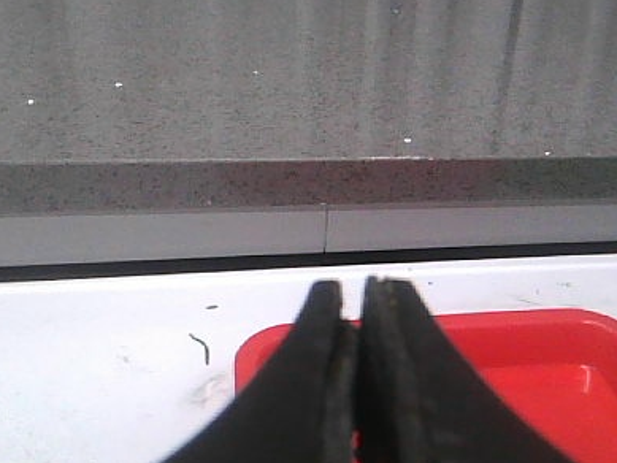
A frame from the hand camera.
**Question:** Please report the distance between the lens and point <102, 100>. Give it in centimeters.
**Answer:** approximately 65.7 cm

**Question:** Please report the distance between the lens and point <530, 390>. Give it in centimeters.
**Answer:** approximately 50.4 cm

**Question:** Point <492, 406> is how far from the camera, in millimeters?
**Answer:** approximately 85 mm

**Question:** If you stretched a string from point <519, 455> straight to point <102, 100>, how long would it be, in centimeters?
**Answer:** approximately 62.6 cm

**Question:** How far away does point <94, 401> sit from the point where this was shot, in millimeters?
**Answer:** approximately 491 mm

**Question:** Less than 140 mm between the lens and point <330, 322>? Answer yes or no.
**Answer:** yes

